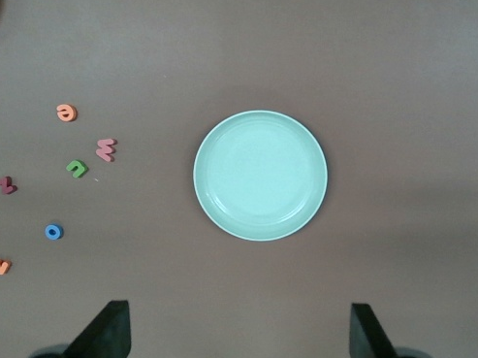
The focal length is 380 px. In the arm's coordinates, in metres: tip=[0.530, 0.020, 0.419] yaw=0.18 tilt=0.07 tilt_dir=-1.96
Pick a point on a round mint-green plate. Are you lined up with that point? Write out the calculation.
Round mint-green plate: at (260, 176)
Going straight down, the gripper lands at: (269, 165)
Error right in the picture: about -0.013 m
Error up in the picture: about -0.016 m
Picture right, in the arm's axes = (cos(yaw), sin(yaw)) = (cos(0.18), sin(0.18)) = (0.984, 0.179)
Picture up, in the arm's axes = (-sin(yaw), cos(yaw)) = (-0.179, 0.984)
Move = error right * picture right + error up * picture up = -0.013 * (0.984, 0.179) + (-0.016) * (-0.179, 0.984) = (-0.010, -0.018) m
Goal = tip + move = (0.530, 0.020) + (-0.010, -0.018) = (0.520, 0.002) m
Length of the move = sqrt((-0.010)^2 + (-0.018)^2) = 0.021 m
Lined up (within 0.02 m)? 0.021 >= 0.02, so no
